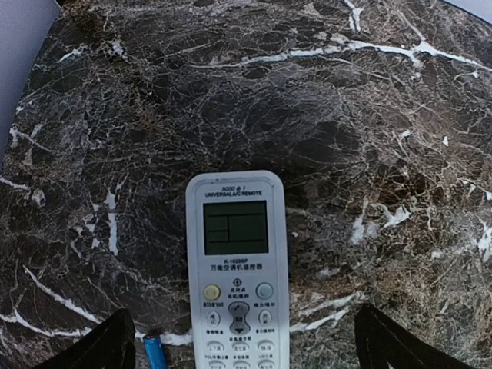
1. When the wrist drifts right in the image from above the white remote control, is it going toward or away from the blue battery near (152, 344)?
away from
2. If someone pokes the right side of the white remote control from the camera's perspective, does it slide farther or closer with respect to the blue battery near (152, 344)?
closer
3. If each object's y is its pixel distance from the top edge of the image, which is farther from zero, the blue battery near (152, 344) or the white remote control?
the blue battery
